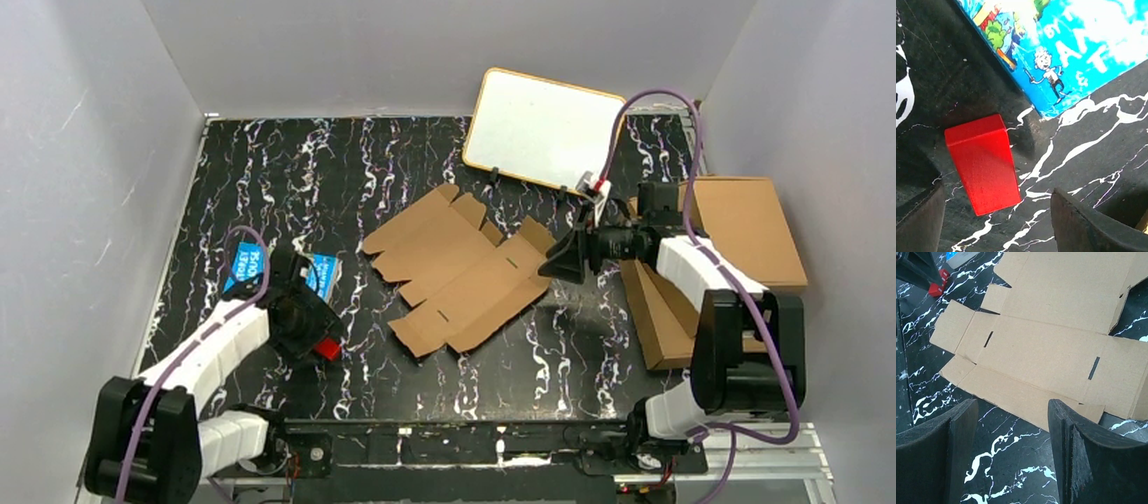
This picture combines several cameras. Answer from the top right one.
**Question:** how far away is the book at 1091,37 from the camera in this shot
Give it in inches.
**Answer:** 3.5 in

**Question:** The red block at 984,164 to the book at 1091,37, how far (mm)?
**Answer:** 72 mm

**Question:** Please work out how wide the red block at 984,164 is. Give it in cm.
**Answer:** 2.8 cm

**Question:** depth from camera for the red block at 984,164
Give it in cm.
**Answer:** 13.1 cm

